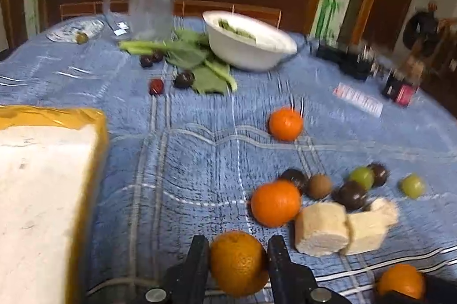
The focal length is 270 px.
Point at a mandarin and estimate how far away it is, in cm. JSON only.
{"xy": [239, 264], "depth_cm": 11.3}
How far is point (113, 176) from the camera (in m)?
0.192
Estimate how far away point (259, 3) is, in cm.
92.8
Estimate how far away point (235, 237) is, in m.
0.123
